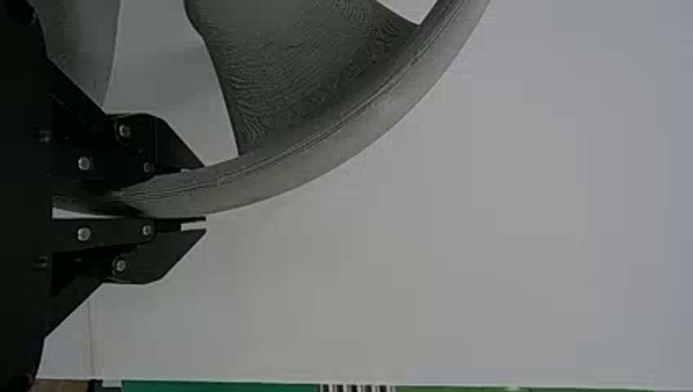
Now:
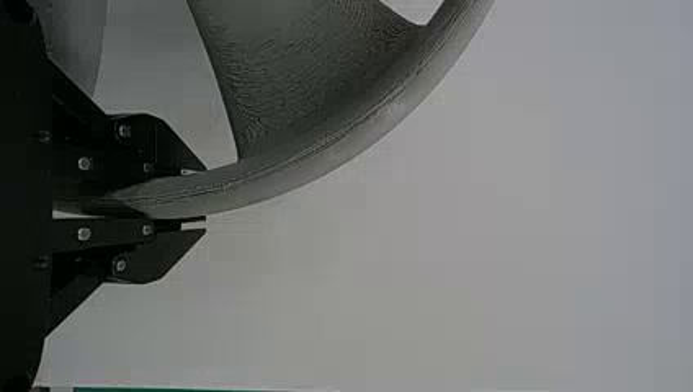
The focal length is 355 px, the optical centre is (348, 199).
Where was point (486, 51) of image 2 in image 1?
[462, 88]
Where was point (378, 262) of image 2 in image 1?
[374, 272]
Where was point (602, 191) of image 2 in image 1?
[567, 208]
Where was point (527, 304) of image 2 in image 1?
[504, 307]
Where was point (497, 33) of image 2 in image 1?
[471, 72]
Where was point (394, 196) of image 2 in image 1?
[386, 216]
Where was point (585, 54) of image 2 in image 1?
[549, 88]
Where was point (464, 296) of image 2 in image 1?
[449, 300]
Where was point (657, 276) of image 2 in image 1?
[618, 281]
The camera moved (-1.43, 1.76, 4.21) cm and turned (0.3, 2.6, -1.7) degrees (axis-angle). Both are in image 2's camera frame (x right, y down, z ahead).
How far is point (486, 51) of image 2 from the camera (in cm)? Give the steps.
Same point in image 1: (462, 88)
Lens distortion: small
With the camera's turn undone = (462, 88) rotated by (-0.3, -2.6, 1.7) degrees = (447, 95)
Parallax in y = 95 - 51 = 44 px
Pixels from centre = 95 - 199 = -104 px
Depth = (focal length * move down - pixels from centre * move ahead) / parallax = (355 * 1.76 - (-104) * 4.21) / 44 = (624.8 - (-437.84)) / 44 = 1062.64 / 44 = 24.2 cm
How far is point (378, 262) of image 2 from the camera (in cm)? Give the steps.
Same point in image 1: (374, 272)
Lens distortion: small
With the camera's turn undone = (374, 272) rotated by (-0.3, -2.6, 1.7) degrees = (356, 274)
Parallax in x = 356 - 378 = -22 px
Pixels from centre = 356 - 348 = 8 px
Depth = (focal length * move right - pixels from centre * move ahead) / parallax = (355 * (-1.43) - 8 * 4.21) / (-22) = (-507.65 - 33.68) / (-22) = -541.33 / (-22) = 24.6 cm
